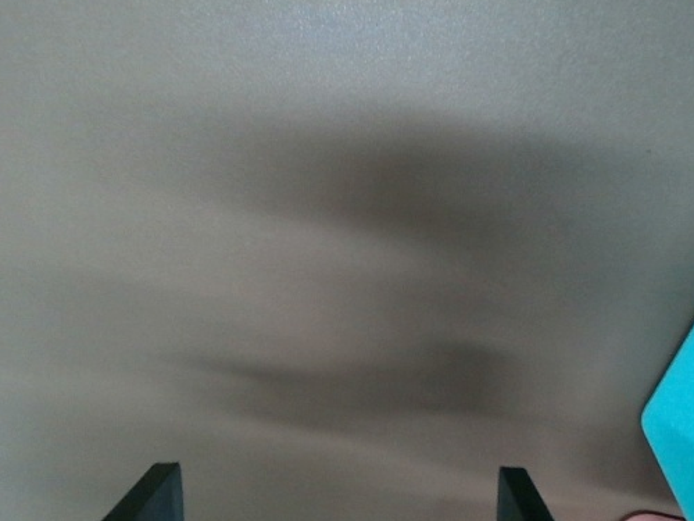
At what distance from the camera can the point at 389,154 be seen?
7.33 inches

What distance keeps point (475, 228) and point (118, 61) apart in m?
0.13

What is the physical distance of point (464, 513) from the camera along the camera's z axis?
9.25 inches

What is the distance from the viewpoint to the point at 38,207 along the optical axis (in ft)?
0.67

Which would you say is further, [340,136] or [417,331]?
[417,331]

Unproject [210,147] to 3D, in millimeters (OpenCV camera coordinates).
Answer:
(-47, -39, 191)

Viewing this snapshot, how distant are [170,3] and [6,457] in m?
0.21

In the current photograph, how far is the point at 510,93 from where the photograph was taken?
17.6cm

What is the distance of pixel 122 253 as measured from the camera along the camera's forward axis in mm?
207

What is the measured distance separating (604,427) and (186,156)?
0.20 m

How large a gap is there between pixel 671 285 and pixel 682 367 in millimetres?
31

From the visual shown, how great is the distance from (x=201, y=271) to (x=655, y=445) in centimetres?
18.4

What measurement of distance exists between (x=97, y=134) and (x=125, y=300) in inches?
2.48

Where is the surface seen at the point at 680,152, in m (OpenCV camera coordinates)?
(0.114, -0.037, 0.177)

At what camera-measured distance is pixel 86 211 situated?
0.20m

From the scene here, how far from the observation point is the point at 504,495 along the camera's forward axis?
13.5 cm

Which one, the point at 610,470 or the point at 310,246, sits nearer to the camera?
the point at 310,246

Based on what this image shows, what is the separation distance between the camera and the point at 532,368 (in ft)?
0.68

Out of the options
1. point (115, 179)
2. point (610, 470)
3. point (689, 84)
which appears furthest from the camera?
point (610, 470)

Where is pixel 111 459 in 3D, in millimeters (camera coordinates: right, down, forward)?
(-104, 88, 240)

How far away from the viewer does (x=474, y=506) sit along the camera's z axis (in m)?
0.23

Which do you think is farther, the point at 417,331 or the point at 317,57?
the point at 417,331

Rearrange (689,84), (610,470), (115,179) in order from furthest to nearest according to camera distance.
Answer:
(610,470) → (115,179) → (689,84)
